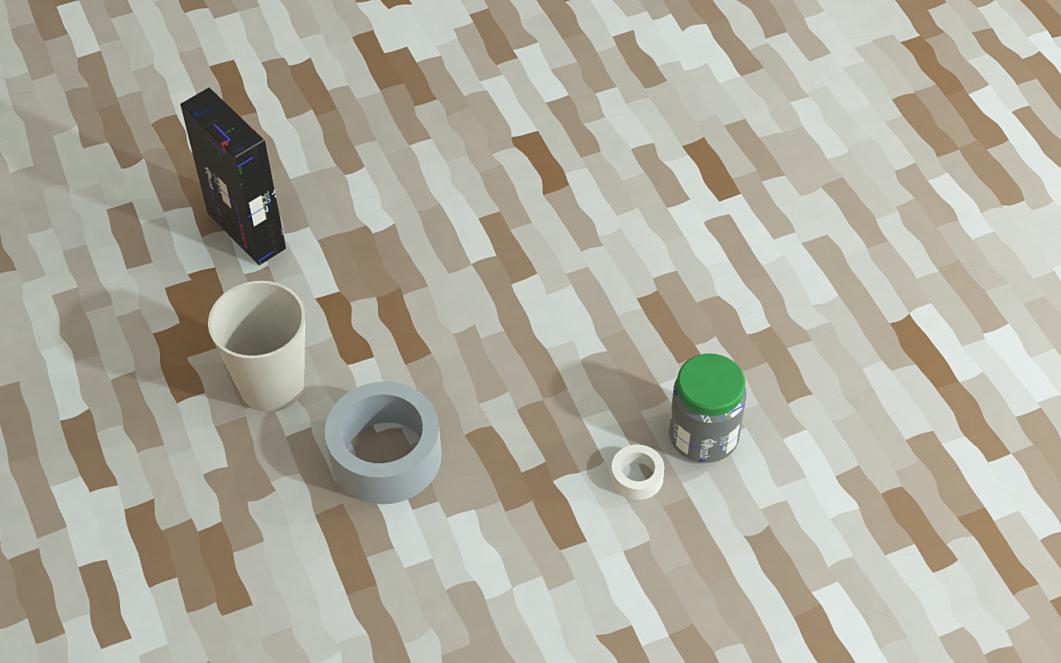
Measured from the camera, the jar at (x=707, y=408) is 5ft away.
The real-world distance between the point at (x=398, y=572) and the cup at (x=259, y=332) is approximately 1ft.
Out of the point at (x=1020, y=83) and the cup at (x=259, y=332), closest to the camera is the cup at (x=259, y=332).
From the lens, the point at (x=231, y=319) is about 5ft away.
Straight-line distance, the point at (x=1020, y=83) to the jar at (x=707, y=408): 2ft.
